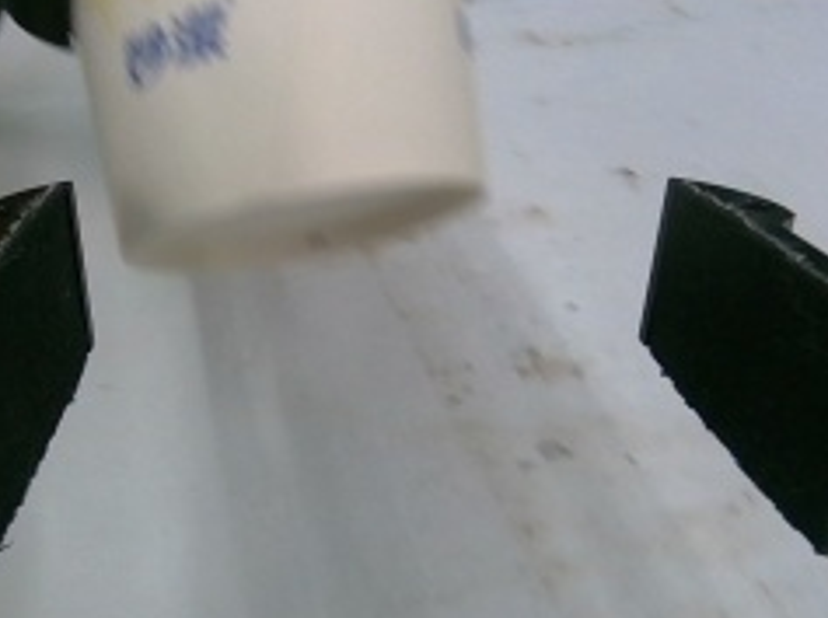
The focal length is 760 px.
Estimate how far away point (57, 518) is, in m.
0.195
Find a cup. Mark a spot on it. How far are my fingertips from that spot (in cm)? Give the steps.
Where the fingertips would meet: pixel (367, 312), depth ≈ 11.2 cm
Cup: pixel (284, 61), depth ≈ 8.9 cm
Ahead = object depth − fingertip depth = 8.9 − 11.2 = -2.3 cm
Right of the fingertips ≈ -1.1 cm
Down from the fingertips ≈ -3.1 cm
Distance = √(ahead² + right² + down²) = √((-2.3)² + (-1.1)² + (-3.1)²) = 4.0 cm
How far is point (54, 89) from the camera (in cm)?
35.6
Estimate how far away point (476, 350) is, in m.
0.238
